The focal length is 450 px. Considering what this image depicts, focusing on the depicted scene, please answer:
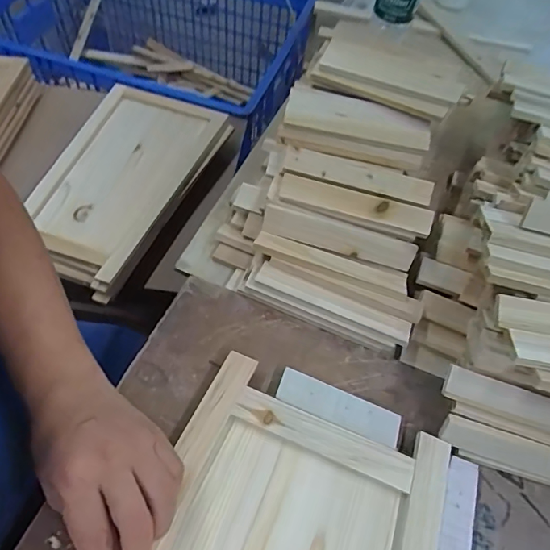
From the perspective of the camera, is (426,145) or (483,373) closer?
(483,373)

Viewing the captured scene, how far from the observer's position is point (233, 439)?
37.6cm

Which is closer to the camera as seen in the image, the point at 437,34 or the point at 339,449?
the point at 339,449

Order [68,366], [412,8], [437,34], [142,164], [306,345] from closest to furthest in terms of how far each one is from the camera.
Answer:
[68,366] → [306,345] → [412,8] → [437,34] → [142,164]

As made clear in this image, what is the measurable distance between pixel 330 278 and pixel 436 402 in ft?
0.501

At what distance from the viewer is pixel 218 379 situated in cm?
39.5

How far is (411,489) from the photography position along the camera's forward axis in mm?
367

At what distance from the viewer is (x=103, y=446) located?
0.307m

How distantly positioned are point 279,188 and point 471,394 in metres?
0.262

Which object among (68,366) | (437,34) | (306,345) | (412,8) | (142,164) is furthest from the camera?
(142,164)

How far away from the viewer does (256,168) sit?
528 mm

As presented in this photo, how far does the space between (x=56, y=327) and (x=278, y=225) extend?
0.738 feet

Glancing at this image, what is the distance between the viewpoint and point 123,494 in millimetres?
299

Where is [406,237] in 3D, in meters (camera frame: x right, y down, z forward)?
(0.134, -0.038, 0.462)

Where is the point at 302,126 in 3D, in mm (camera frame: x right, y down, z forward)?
(29, -158, 480)

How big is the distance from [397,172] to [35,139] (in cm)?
145.1

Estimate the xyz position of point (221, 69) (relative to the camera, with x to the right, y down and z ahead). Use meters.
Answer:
(-0.200, -0.765, 1.683)

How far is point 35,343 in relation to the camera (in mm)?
354

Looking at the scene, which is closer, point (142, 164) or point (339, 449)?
point (339, 449)

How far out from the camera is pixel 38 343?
1.162 feet

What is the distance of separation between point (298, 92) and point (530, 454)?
427 millimetres

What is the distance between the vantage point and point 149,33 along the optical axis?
1.636 m

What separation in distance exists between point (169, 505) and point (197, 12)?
5.334 feet
